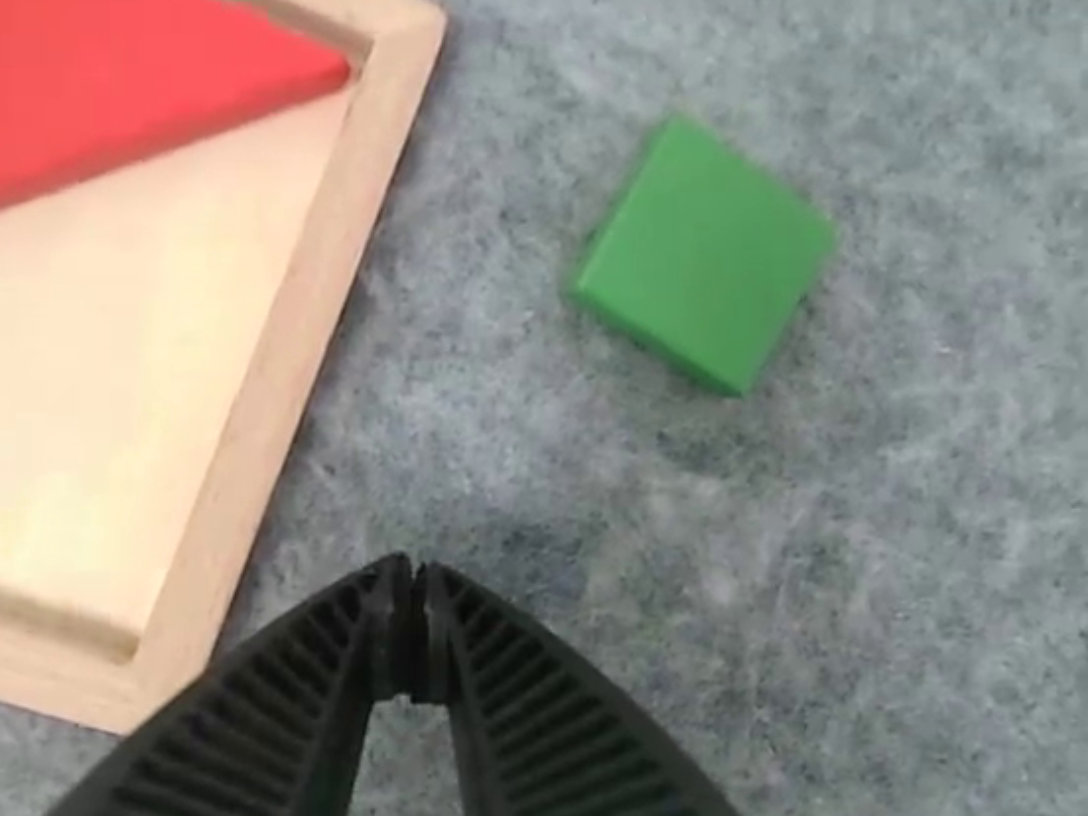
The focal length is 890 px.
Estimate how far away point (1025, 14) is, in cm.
18.3
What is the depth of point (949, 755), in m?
0.17
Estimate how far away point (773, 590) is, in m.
0.16
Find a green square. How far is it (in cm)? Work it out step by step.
Pixel: (704, 253)
Edge pixels: (646, 347), (758, 165)
Size in the image = √((758 - 646)² + (347 - 165)²) = 214 px
Physical size ≈ 3.8 cm
Depth = focal length · physical size / size in the image = 890 · 3.8 / 214 = 15.8 cm
